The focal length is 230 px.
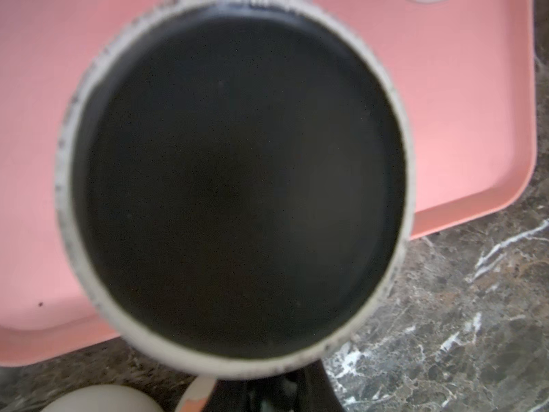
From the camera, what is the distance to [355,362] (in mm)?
185

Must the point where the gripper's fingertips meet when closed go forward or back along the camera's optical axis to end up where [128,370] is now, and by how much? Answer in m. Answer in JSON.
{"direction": "forward", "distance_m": 0.064}

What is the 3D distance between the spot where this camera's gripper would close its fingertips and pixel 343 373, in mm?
130

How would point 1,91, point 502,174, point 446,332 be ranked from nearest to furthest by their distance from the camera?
point 1,91 → point 502,174 → point 446,332

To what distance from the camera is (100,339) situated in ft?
0.45

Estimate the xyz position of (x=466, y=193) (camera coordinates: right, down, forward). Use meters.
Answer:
(0.144, -0.009, 0.173)

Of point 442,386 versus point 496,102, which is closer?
point 496,102

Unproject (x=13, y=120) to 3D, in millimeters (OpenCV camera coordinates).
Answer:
(-142, -43, 124)

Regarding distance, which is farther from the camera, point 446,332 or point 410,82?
point 446,332

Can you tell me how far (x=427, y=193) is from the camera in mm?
168

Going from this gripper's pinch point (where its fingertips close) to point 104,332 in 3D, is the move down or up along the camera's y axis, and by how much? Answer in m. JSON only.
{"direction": "down", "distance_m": 0.022}

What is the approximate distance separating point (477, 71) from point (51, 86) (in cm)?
26.6

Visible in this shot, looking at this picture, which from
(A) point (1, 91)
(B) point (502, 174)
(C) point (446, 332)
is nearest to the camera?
(A) point (1, 91)

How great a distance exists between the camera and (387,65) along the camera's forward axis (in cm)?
15.0

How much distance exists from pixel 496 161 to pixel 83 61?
0.913 feet

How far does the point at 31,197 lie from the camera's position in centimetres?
13.0

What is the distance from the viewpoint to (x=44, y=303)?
14.0 centimetres

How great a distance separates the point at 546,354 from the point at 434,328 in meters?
0.13

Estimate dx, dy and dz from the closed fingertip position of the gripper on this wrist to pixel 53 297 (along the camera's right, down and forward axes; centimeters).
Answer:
(-13.4, 0.3, 4.6)

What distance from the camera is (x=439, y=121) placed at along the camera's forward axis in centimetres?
16.1

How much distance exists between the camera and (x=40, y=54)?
0.397 feet

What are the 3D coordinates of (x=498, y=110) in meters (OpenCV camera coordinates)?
(0.162, -0.065, 0.166)

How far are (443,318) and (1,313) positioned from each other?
1.014 feet

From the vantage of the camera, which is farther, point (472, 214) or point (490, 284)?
point (490, 284)

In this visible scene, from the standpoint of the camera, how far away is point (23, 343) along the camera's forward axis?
5.41 inches

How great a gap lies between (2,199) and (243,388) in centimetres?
16.7

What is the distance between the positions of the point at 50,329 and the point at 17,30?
15.9cm
